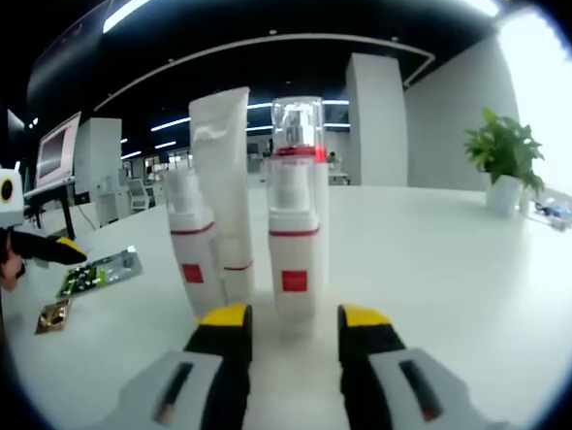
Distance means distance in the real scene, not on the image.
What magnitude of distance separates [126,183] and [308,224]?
13.371ft

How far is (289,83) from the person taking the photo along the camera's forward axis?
11.333ft

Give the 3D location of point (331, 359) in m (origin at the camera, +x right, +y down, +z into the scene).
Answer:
(0.031, 0.101, 0.114)

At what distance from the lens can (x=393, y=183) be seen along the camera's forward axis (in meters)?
2.47

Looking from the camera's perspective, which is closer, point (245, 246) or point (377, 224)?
point (245, 246)

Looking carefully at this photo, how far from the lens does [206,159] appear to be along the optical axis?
147 mm

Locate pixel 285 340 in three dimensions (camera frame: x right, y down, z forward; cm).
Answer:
(-0.1, 9.7, 13.7)

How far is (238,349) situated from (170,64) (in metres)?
3.57

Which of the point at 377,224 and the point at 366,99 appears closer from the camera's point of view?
the point at 377,224

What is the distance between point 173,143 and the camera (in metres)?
4.51

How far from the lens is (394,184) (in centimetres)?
247.5

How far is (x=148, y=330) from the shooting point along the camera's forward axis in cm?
13.3

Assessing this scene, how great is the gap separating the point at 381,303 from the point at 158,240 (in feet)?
1.35

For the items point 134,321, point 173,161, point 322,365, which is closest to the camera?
point 322,365

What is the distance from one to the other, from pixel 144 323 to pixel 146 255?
186 mm

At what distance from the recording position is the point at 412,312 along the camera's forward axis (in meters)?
0.15

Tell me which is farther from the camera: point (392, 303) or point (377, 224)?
point (377, 224)

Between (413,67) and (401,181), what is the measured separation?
201.0 cm

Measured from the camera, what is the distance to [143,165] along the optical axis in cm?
454.8

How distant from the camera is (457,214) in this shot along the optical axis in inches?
17.62

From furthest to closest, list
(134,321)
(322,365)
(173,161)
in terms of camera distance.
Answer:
(173,161)
(134,321)
(322,365)

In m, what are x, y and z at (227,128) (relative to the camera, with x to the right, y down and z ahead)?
(-0.046, -0.068, 0.146)

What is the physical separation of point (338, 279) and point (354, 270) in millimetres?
29
